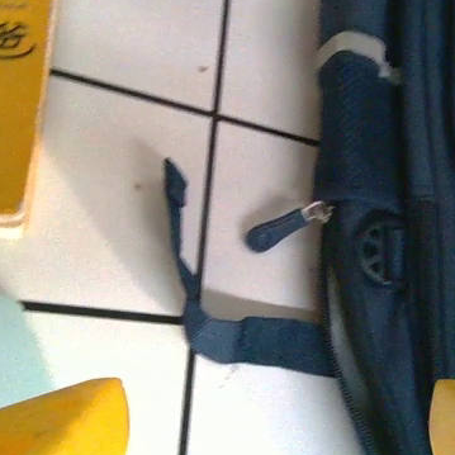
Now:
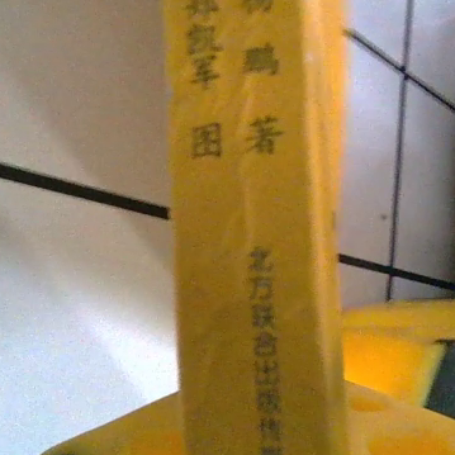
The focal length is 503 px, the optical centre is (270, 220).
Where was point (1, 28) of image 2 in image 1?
out of view
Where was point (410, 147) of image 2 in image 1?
[240, 14]
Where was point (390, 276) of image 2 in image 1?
[216, 121]
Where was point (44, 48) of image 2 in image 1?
out of view
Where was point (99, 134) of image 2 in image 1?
out of view
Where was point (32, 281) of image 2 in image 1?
out of view
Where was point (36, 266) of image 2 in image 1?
out of view
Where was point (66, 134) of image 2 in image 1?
out of view
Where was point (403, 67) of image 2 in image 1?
out of view
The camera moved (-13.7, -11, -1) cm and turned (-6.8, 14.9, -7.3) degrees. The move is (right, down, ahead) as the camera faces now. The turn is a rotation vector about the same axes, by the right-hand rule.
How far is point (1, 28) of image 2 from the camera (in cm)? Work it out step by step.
In image 1: out of view, so can't triangulate
Depth by eye ≈ 12.6 cm
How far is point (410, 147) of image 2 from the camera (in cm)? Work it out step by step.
In image 1: (240, 14)
Lens distortion: small
With the camera's turn undone = (240, 14) rotated by (6.8, -14.9, 7.3) degrees = (132, -83)
Shift in x = 132 - 410 = -278 px
Pixels from centre = 132 - 270 = -138 px
Depth = (focal length * move right - pixels from centre * move ahead) / shift = (503 * (-13.7) - (-138) * (-1)) / (-278) = (-6891.1 - 138) / (-278) = -7029.1 / (-278) = 25.3 cm
